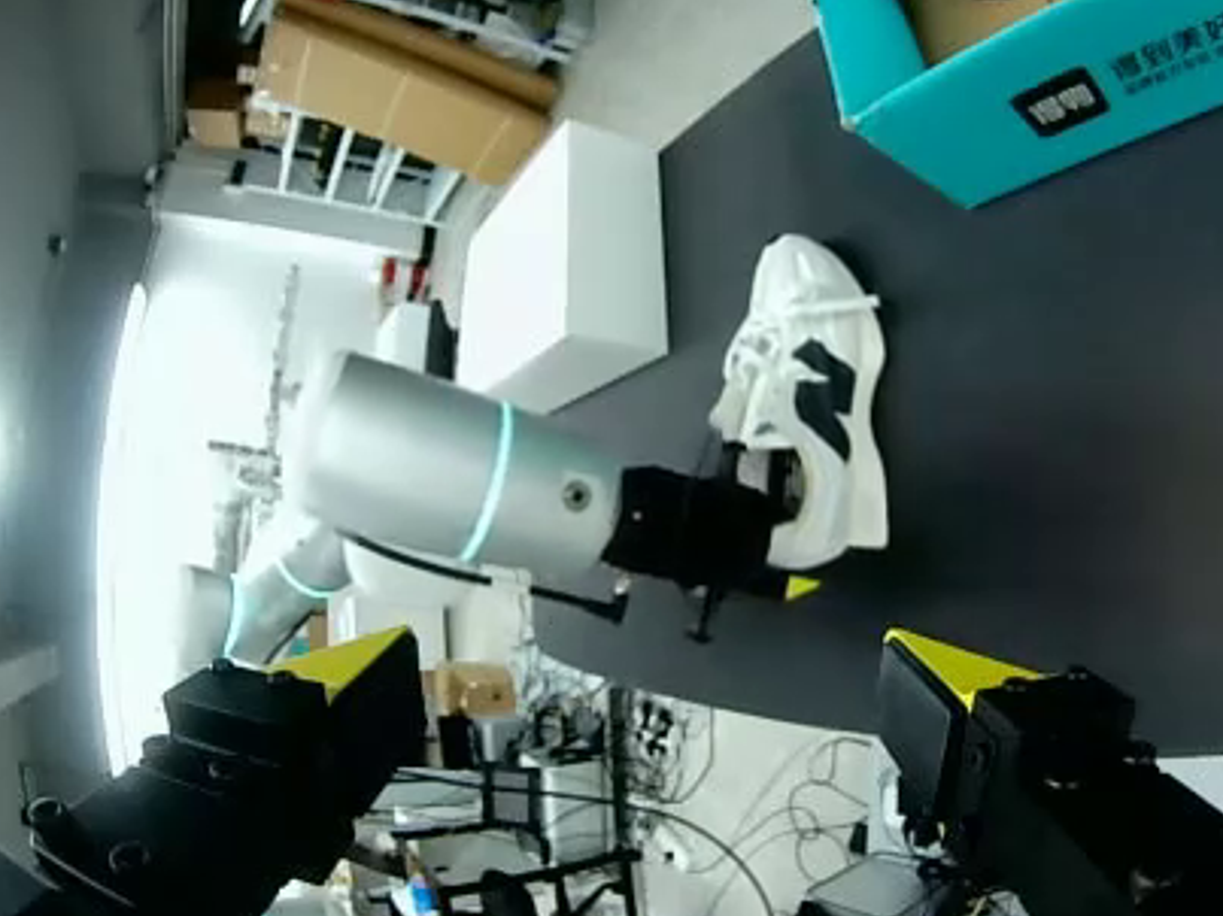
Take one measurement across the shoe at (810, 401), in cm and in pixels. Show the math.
Physical span ≈ 12.4 cm
Edge pixels: (717, 403), (869, 400)
Span in pixels = sqrt((869 - 717)^2 + (403 - 400)^2) = 152 px
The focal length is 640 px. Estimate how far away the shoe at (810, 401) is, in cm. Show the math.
Depth = focal length * physical span / span in pixels = 640 * 12.4 / 152 = 52.2 cm
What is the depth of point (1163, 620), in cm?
29.1
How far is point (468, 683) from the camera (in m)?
2.68
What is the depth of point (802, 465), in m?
0.48
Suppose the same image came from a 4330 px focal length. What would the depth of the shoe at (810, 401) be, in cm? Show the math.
Depth = focal length * physical span / span in pixels = 4330 * 12.4 / 152 = 353.2 cm
